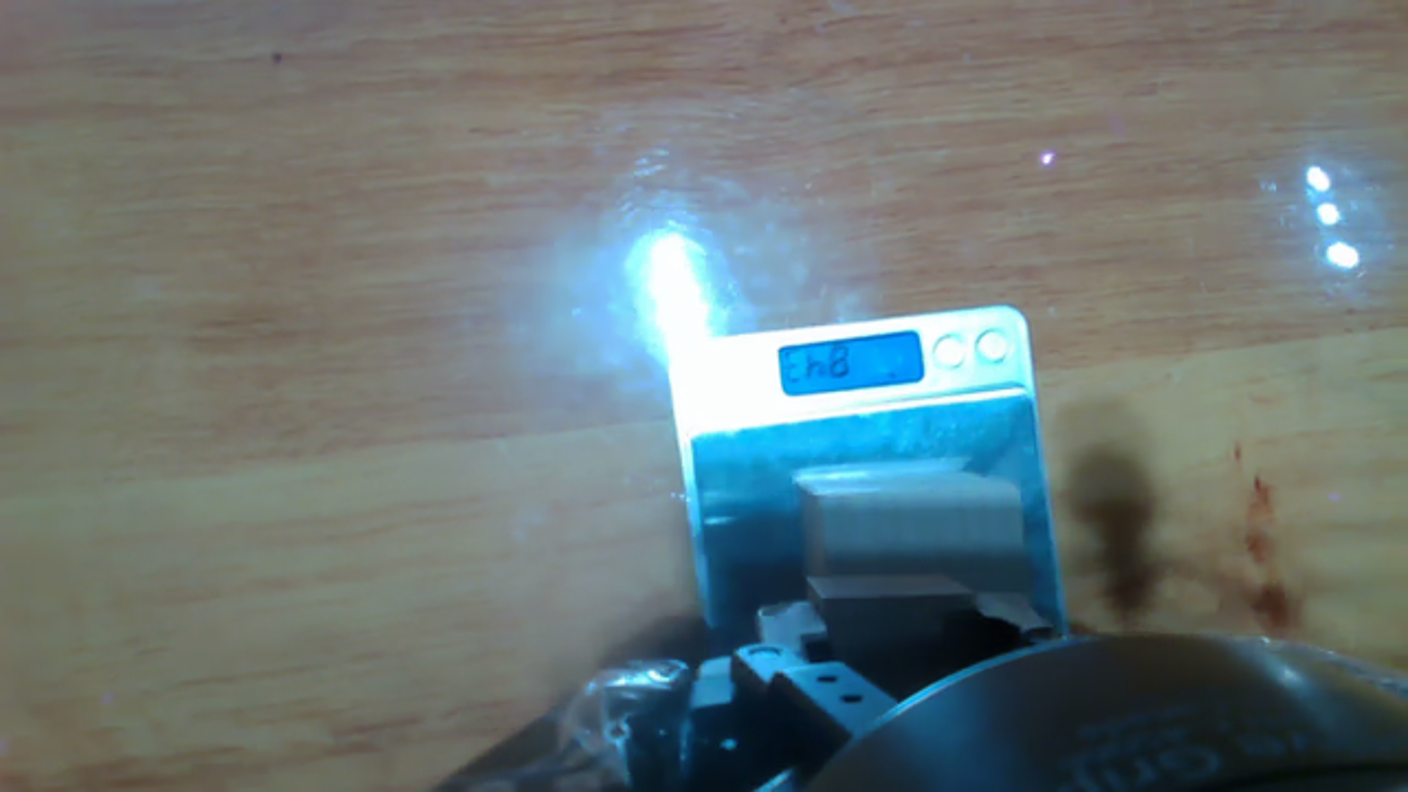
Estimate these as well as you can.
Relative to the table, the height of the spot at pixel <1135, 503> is 0 cm.
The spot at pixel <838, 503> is 7 cm above the table.
